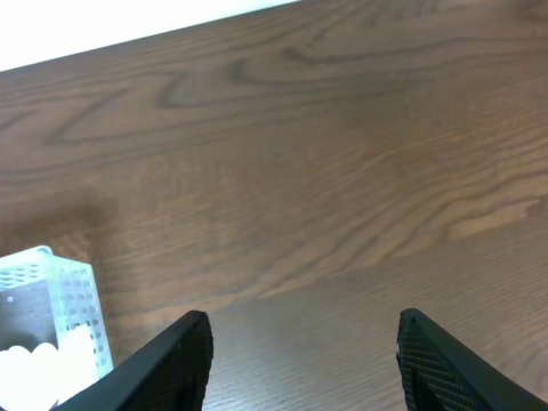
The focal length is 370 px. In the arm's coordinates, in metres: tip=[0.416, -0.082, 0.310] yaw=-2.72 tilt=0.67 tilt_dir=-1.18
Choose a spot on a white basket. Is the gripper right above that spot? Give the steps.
White basket: pixel (13, 301)
Going straight down, the gripper lands at: (291, 306)
Offset right in the image ≈ -0.303 m
Offset up in the image ≈ 0.001 m
Image right, in the arm's axes = (cos(yaw), sin(yaw)) = (cos(-2.72), sin(-2.72)) = (-0.912, -0.409)
Image up, in the arm's axes = (-sin(yaw), cos(yaw)) = (0.409, -0.912)
Move = offset right × image right + offset up × image up = -0.303 × (-0.912, -0.409) + 0.001 × (0.409, -0.912) = (0.277, 0.123) m
Target = tip + move = (0.416, -0.082) + (0.277, 0.123) = (0.693, 0.041) m
Distance to move = √(0.277² + 0.123²) = 0.303 m
Lined up (within 0.02 m)? 0.303 ≥ 0.02, so no
